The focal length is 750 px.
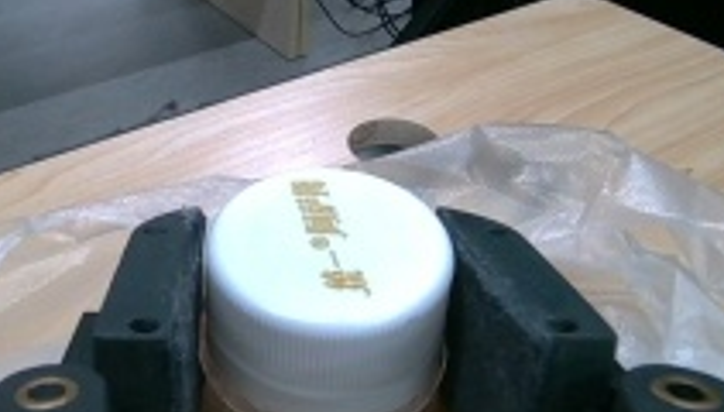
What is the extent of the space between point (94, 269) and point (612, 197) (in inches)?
6.46

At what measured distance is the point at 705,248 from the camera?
0.822 ft

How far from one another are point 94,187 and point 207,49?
1.444 m

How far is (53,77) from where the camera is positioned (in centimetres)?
158.2

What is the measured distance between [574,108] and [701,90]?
83 millimetres

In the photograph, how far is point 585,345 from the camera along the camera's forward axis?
74mm

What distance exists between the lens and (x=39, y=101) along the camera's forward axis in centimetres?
150.5

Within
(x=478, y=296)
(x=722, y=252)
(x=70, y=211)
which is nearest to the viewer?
(x=478, y=296)

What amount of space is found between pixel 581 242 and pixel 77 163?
0.245m

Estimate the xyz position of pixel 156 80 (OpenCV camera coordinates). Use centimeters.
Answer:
(-45.7, -27.8, 160.9)

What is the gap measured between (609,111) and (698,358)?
0.225m

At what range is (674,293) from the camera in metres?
0.260

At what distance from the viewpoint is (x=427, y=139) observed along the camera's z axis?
41.4 centimetres

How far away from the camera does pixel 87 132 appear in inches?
56.41

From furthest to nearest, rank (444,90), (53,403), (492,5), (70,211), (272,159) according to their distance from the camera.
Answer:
1. (492,5)
2. (444,90)
3. (272,159)
4. (70,211)
5. (53,403)

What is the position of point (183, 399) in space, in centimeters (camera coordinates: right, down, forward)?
(-1.8, 1.9, 7.3)

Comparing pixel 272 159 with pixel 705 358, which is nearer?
pixel 705 358

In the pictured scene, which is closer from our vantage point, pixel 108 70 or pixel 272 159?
pixel 272 159

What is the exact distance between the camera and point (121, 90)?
1.564m

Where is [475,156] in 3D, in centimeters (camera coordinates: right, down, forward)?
(3.5, -1.6, 24.7)

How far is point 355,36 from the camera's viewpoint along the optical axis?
71.67 inches

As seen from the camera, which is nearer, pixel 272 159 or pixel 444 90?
pixel 272 159

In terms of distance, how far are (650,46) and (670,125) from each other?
98 millimetres
